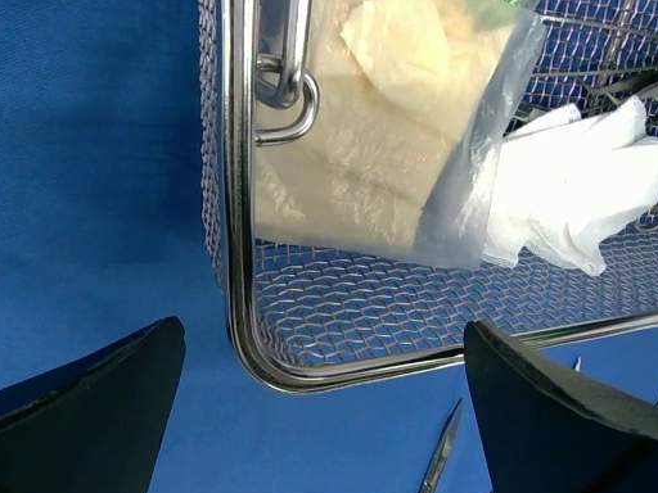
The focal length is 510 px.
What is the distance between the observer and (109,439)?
10.2 cm

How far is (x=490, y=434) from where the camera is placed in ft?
0.404

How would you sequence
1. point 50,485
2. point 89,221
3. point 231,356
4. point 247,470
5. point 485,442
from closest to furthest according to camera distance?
1. point 50,485
2. point 485,442
3. point 89,221
4. point 231,356
5. point 247,470

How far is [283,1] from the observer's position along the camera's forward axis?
100 millimetres

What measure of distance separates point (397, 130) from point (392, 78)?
0.052 ft

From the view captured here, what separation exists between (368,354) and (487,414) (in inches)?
1.52

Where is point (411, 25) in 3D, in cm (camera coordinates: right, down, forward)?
(2.3, -6.1, 14.2)

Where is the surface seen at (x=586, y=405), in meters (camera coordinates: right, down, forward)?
(0.043, 0.026, 0.081)

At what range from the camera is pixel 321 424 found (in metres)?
0.245

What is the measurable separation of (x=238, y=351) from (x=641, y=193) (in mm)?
195

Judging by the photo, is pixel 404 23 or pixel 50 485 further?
pixel 404 23

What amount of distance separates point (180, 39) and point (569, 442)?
141 mm

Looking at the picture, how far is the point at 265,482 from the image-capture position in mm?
248

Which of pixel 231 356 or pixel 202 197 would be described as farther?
pixel 231 356

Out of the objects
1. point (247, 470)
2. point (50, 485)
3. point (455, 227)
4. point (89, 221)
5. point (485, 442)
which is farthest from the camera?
point (247, 470)

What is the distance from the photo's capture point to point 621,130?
0.671ft

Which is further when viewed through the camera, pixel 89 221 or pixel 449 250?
pixel 449 250

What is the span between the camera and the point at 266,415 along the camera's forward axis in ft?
0.749

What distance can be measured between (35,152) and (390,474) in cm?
24.2

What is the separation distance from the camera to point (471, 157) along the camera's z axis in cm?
17.4

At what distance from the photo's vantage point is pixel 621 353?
321 mm

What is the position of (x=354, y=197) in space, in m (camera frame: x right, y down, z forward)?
(0.008, -0.015, 0.161)

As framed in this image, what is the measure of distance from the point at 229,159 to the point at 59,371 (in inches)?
2.15
